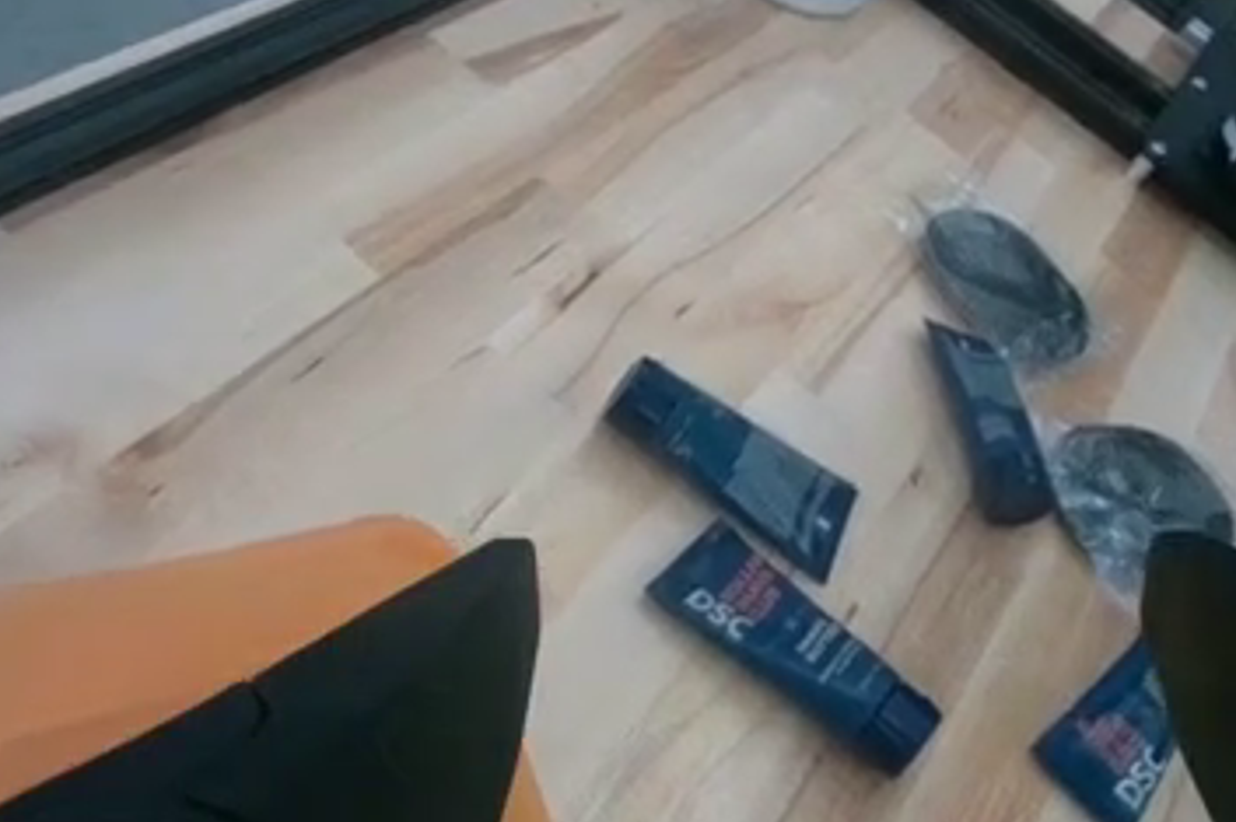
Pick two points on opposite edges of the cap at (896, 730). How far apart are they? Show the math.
True size ≈ 2.7 cm
Endpoints: (871, 762), (924, 697)
Size in pixels = √((924 - 871)² + (762 - 697)²) = 84 px
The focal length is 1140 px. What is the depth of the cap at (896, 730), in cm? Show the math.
Distance = focal length · true size / size in pixels = 1140 · 2.7 / 84 = 36.6 cm
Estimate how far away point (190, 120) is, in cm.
42.9
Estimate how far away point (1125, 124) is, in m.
0.684
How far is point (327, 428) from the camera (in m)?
0.381
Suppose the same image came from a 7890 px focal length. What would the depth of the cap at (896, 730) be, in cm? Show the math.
Distance = focal length · true size / size in pixels = 7890 · 2.7 / 84 = 253.6 cm
